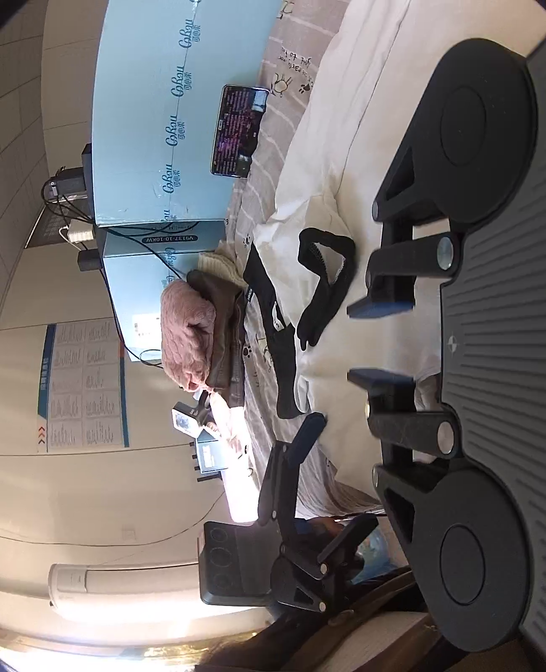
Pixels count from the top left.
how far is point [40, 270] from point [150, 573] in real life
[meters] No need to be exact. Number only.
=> 3.0
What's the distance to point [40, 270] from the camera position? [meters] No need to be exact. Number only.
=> 2.5
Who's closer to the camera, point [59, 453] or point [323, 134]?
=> point [323, 134]
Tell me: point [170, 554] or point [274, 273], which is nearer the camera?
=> point [274, 273]
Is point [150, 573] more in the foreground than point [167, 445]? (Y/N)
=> Y.
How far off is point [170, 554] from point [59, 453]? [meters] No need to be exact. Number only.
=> 1.1
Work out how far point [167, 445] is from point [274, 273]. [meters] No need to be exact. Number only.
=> 2.1
